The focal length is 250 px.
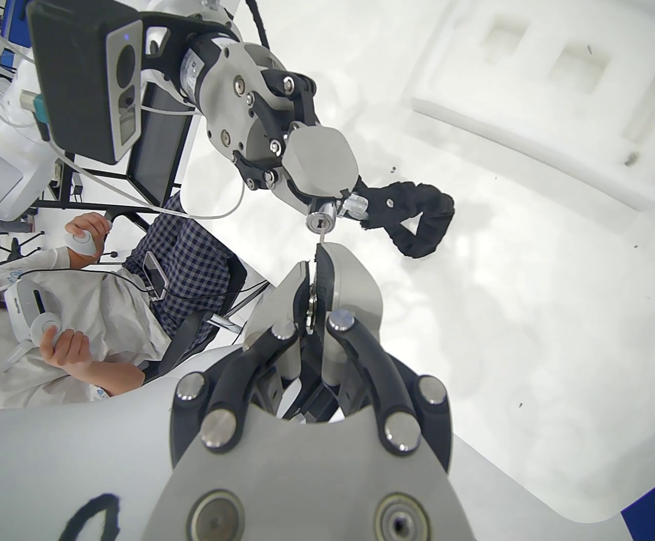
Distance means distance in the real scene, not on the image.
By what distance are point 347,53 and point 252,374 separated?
0.493 metres

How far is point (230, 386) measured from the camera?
0.214ft

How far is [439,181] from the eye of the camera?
33.8cm

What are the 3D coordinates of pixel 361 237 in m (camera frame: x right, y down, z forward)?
(0.072, -0.039, 0.404)

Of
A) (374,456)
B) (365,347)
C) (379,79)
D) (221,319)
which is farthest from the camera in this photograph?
(221,319)

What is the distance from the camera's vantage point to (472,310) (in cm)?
33.4

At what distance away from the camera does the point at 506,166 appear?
297mm

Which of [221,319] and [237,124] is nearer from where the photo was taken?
[237,124]

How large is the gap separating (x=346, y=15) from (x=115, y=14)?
444mm

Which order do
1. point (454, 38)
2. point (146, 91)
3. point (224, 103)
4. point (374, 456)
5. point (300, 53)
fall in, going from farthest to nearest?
point (146, 91), point (300, 53), point (454, 38), point (224, 103), point (374, 456)

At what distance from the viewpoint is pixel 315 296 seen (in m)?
0.117

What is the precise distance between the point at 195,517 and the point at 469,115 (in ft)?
1.270

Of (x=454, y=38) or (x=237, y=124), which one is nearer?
(x=237, y=124)

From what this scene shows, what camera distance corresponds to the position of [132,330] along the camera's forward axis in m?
0.685

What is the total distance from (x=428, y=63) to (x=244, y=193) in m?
0.389

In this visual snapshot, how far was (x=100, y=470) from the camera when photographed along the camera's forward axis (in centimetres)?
20.3

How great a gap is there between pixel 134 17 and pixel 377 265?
1.199ft

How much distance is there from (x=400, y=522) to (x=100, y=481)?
296 millimetres

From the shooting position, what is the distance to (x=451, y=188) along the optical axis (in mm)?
332

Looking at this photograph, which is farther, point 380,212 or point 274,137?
point 380,212

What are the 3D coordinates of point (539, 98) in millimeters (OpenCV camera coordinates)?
(254, -186, 249)

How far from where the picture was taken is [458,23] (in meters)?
0.274

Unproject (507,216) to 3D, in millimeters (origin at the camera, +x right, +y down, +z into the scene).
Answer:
(248, -59, 303)
